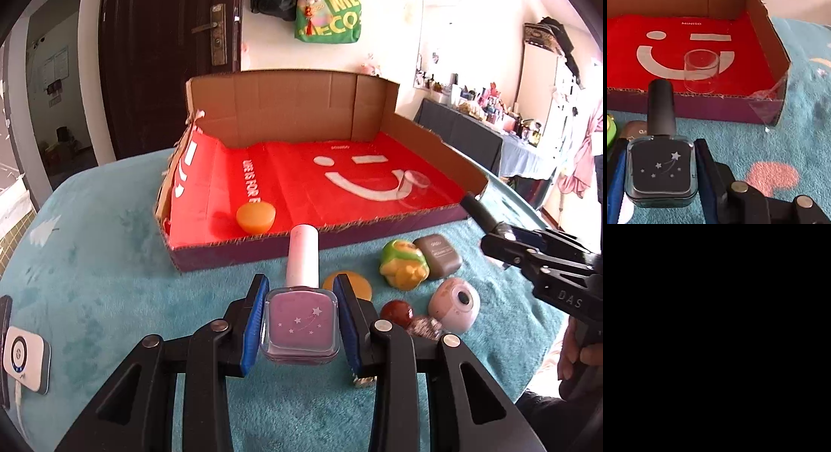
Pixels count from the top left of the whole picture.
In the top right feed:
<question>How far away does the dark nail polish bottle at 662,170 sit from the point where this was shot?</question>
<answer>3.9in</answer>
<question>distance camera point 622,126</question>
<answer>7.8in</answer>
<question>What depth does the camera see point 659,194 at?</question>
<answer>3.7in</answer>
